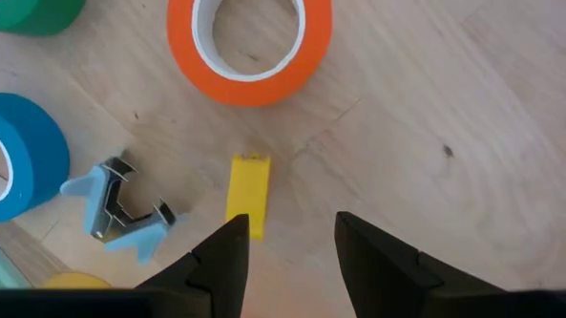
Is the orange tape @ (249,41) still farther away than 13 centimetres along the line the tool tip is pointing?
no

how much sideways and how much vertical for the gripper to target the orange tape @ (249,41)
left: 2 centimetres, then up: 6 centimetres

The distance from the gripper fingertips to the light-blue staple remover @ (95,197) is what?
10 centimetres

